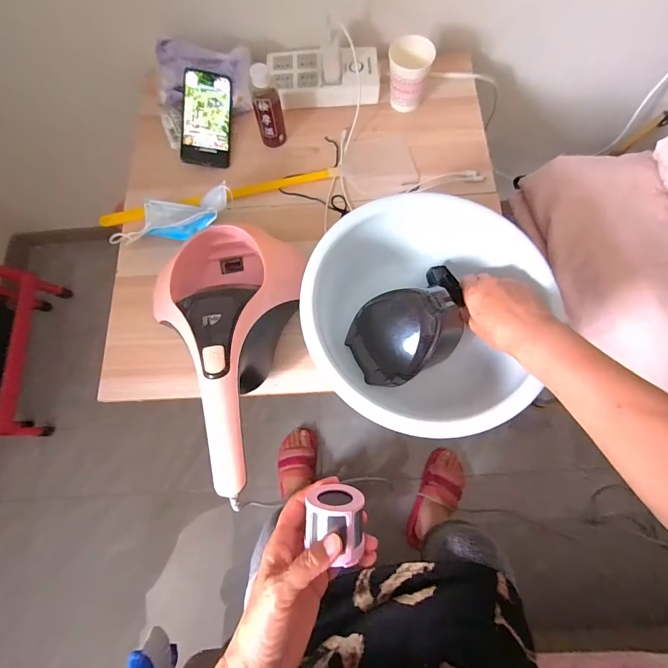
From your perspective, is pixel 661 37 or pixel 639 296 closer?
pixel 639 296

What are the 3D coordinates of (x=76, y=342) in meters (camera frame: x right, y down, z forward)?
(-0.869, 0.030, 1.199)

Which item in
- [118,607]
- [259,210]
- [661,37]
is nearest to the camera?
[259,210]

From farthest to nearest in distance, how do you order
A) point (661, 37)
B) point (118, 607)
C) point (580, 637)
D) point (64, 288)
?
1. point (64, 288)
2. point (118, 607)
3. point (580, 637)
4. point (661, 37)

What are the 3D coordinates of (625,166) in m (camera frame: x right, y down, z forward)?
(0.546, -0.314, 0.667)

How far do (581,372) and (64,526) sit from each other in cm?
139.6

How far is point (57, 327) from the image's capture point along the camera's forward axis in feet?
3.874

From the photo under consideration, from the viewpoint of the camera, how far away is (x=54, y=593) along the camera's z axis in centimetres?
100.1

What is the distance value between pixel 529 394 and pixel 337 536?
0.239 metres

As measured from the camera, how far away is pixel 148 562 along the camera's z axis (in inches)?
40.61

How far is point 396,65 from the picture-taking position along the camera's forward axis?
0.550 metres

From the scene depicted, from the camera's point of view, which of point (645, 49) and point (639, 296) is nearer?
point (639, 296)

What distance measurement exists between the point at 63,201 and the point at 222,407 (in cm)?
124.8

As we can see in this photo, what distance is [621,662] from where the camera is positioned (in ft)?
1.879

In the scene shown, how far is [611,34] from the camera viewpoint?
26.76 inches

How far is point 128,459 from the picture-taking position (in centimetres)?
110.6

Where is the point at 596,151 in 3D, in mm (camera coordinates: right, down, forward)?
(598, -417, 812)

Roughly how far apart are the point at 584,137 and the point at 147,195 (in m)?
0.931

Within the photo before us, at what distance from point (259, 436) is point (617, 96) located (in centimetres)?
119.2

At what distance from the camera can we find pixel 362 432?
102.1 cm

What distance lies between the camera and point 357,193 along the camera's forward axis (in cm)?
57.7

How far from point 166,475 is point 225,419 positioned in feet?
2.915

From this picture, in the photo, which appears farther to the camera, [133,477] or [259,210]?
[133,477]
